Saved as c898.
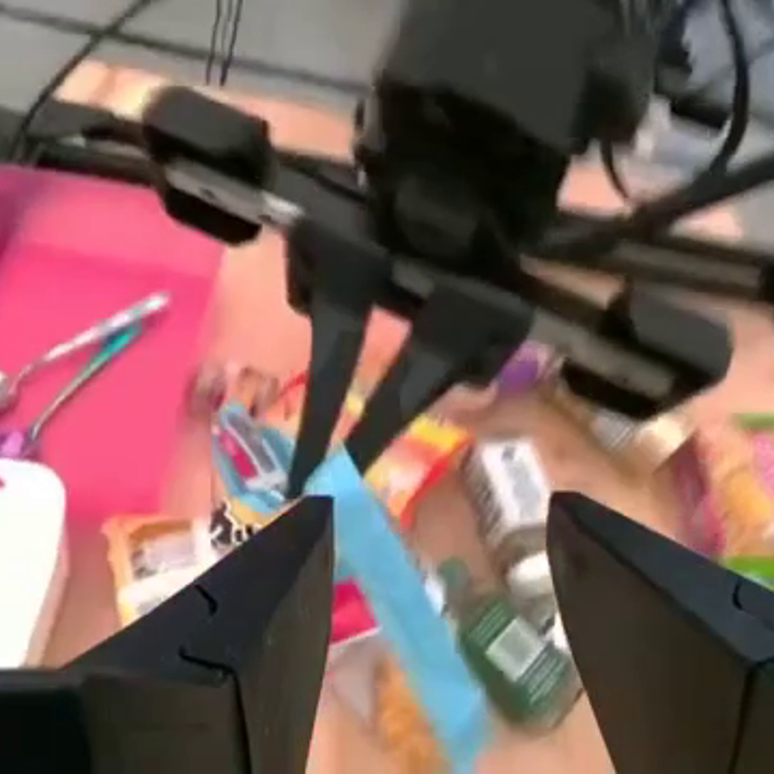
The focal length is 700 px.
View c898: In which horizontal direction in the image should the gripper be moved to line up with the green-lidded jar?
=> Right
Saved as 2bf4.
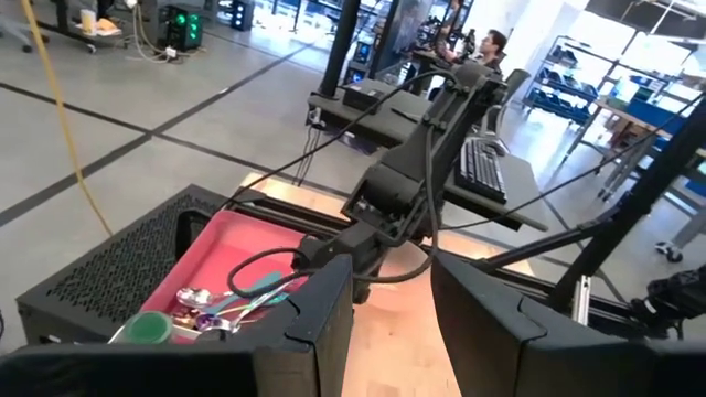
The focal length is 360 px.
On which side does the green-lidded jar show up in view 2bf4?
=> Left
